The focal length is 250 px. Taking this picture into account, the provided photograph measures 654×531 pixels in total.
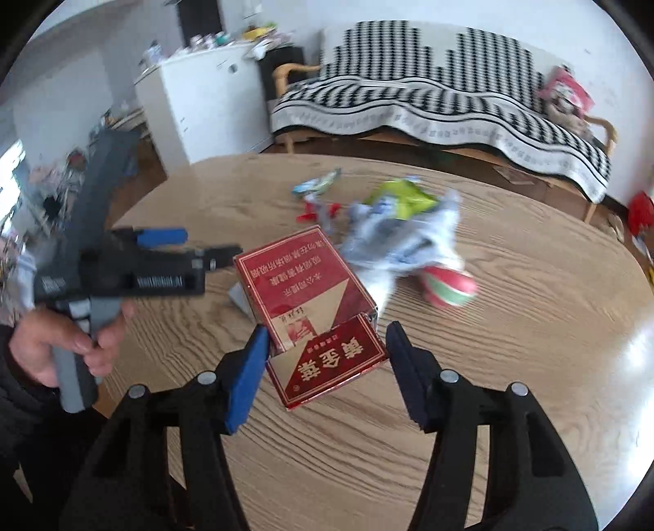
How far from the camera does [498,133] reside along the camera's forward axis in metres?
0.684

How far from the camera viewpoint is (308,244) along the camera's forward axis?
0.149 m

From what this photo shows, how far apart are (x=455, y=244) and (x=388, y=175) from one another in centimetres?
18.3

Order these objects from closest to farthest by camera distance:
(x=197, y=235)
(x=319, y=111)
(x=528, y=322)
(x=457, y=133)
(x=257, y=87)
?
1. (x=528, y=322)
2. (x=197, y=235)
3. (x=457, y=133)
4. (x=319, y=111)
5. (x=257, y=87)

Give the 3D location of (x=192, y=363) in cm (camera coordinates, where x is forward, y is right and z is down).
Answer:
(20.5, -13.2, 9.3)

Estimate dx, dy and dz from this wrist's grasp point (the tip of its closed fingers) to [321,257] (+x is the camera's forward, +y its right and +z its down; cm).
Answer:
(1.5, -0.5, -4.3)

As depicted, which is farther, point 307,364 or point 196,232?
point 196,232

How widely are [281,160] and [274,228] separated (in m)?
0.235

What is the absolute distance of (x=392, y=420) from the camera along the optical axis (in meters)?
0.158

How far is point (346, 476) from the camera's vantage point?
133 mm

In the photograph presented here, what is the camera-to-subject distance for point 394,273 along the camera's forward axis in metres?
0.233

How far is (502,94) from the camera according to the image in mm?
856

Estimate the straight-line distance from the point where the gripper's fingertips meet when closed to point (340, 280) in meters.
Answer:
0.031

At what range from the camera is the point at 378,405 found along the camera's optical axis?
168 mm

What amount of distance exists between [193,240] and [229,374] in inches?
12.58

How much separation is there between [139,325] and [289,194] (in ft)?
0.964

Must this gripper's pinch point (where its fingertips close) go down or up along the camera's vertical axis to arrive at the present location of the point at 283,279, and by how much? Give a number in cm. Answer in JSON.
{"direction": "up", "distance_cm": 3.0}

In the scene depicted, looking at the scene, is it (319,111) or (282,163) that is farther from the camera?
(319,111)

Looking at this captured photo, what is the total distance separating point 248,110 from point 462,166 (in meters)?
1.456

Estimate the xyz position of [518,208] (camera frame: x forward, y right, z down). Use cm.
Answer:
(30.8, 30.3, -9.4)

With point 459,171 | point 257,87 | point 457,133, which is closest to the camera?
point 457,133

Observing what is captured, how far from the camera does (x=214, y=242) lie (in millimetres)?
325

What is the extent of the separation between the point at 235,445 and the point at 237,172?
492 mm

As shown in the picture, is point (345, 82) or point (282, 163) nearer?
point (282, 163)

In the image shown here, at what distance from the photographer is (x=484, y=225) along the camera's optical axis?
28.8 cm

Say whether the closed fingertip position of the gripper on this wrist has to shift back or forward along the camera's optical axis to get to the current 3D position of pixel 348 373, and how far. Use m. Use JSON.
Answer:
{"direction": "back", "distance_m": 0.026}

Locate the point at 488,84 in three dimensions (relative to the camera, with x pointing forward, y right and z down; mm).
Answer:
(870, 874, -1000)
